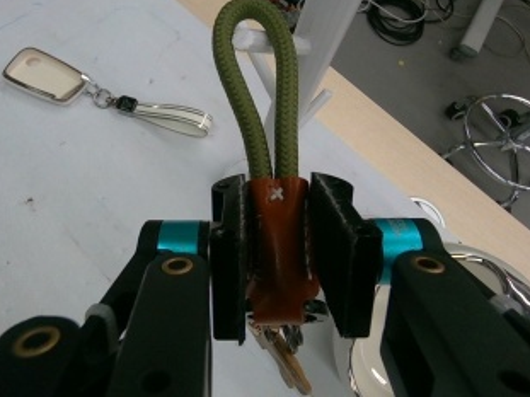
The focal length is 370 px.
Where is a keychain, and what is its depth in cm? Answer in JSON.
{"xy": [36, 70], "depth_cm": 33.9}
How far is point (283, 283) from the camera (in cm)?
9.1
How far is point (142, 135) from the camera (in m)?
0.340
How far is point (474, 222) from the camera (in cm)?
37.7
